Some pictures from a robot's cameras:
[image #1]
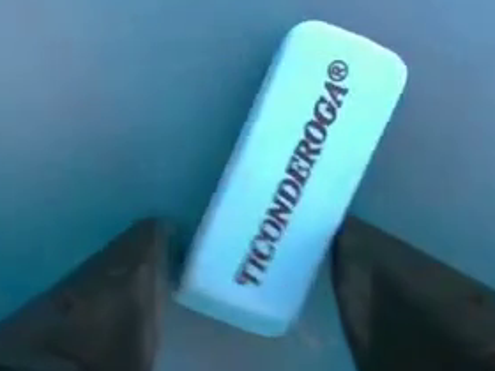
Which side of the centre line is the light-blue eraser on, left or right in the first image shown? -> right
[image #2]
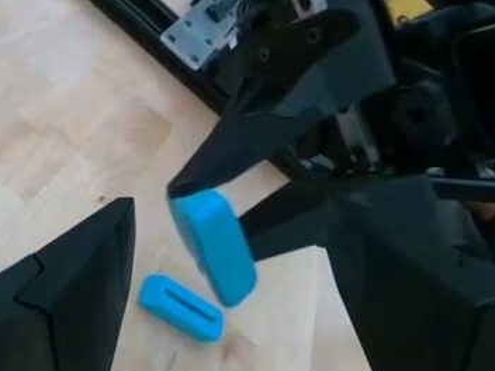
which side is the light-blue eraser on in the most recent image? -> left
